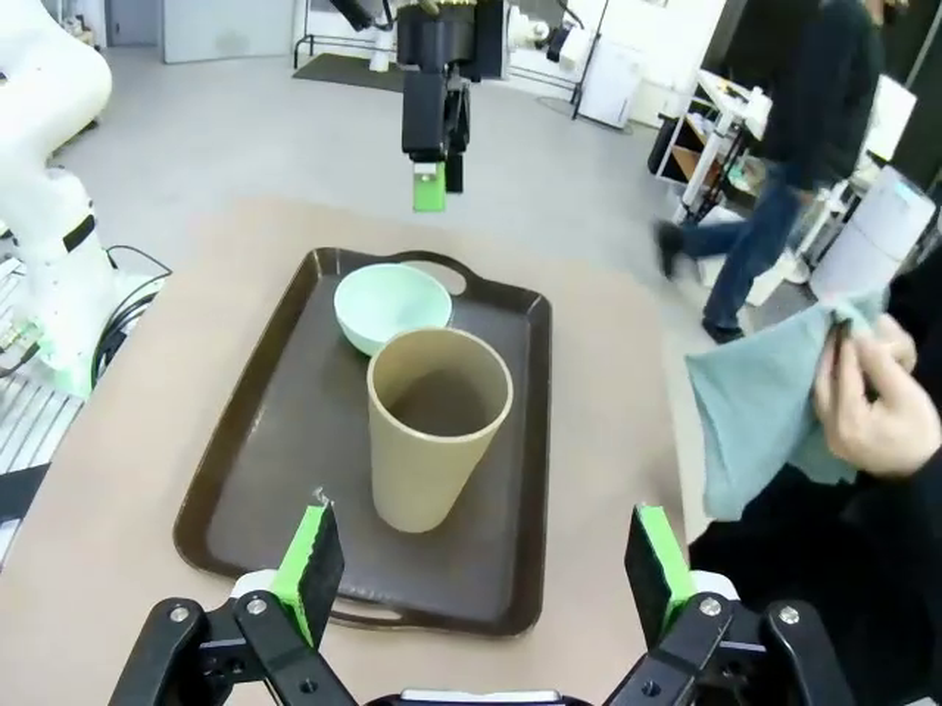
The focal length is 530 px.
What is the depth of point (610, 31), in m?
3.054
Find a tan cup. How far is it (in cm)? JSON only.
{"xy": [439, 383], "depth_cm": 37.2}
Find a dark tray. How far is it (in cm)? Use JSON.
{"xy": [289, 440], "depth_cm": 44.7}
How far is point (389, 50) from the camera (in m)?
3.278
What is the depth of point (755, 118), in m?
2.147
